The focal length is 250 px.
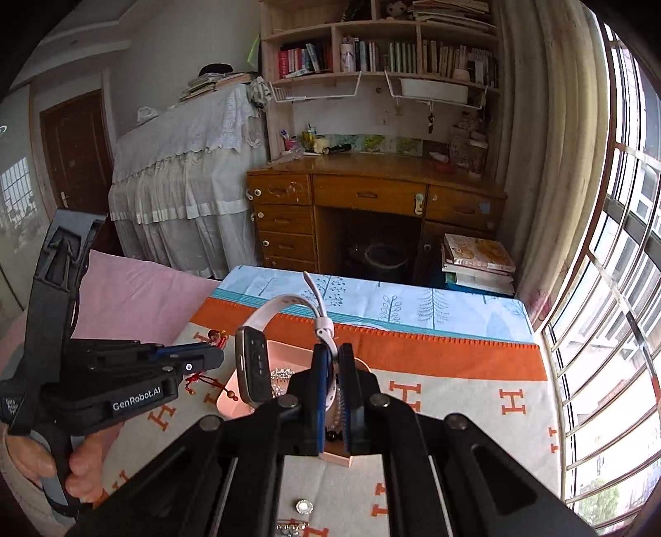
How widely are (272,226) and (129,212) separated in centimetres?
127.0

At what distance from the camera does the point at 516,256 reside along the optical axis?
29.98 inches

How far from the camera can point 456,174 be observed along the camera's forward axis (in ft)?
3.19

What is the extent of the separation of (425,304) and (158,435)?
0.51 meters

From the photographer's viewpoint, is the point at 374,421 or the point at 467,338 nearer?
the point at 374,421

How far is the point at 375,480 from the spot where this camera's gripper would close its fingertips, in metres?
0.22

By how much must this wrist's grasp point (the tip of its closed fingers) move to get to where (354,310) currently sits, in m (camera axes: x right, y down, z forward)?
(0.041, 0.011, 0.324)

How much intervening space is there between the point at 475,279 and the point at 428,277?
39.4cm

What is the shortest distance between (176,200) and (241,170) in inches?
17.14

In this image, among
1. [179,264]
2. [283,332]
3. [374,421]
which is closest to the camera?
[374,421]

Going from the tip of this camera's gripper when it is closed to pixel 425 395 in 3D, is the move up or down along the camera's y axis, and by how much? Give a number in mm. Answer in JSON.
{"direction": "down", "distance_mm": 118}

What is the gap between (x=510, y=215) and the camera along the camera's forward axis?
0.80m

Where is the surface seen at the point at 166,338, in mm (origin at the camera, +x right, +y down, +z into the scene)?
(-444, 146, 567)

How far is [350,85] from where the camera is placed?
3.710ft

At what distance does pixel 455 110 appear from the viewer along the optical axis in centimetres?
101.7

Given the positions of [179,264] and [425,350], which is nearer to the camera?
[425,350]

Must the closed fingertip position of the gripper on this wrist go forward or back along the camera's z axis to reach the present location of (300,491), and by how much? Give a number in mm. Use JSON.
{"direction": "forward", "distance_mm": 92}

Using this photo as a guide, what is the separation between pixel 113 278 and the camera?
804 millimetres

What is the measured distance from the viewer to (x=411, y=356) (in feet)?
1.20

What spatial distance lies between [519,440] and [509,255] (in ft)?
2.58

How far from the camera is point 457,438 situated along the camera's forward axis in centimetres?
5.4

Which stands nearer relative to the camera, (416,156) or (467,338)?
(467,338)

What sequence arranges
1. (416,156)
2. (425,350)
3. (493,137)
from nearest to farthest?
(425,350) → (493,137) → (416,156)

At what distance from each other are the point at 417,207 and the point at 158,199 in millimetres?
1470

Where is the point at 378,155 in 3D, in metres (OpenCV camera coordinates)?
(0.266, -0.728, 1.272)

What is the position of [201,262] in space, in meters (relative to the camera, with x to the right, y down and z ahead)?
(-0.824, -0.144, 1.460)

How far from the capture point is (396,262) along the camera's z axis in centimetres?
130.9
